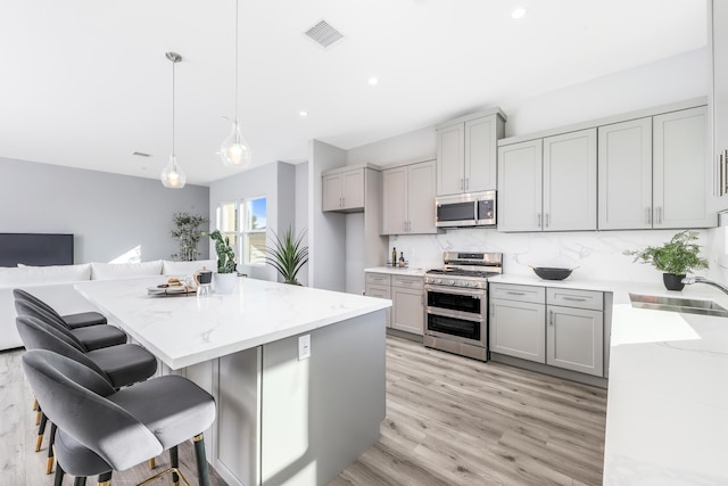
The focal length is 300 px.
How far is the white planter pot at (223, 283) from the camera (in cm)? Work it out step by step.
Endpoints: (212, 283), (237, 282)
Physical span ≈ 17.4 cm
Span in the image = √((237 - 212)² + (283 - 282)²) = 25 px
Distance = focal length · physical span / span in the image = 300 · 17.4 / 25 = 208.8 cm
